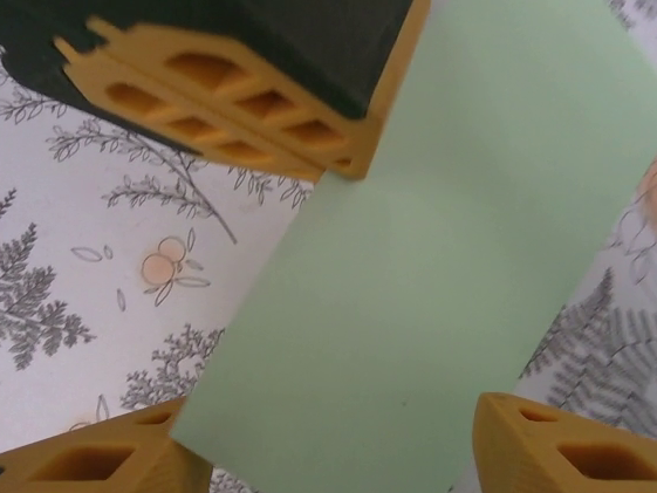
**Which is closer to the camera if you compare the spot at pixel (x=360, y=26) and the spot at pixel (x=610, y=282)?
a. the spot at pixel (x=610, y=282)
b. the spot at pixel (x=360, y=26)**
b

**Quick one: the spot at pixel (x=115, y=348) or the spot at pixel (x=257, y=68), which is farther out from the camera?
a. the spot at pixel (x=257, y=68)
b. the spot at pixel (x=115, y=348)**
b

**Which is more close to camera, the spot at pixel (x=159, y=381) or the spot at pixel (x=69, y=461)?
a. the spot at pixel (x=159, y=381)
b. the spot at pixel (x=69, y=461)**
b

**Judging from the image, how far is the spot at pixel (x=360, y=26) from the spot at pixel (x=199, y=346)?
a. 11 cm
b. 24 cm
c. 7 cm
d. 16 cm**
a

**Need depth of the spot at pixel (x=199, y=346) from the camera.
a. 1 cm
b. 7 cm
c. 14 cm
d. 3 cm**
c

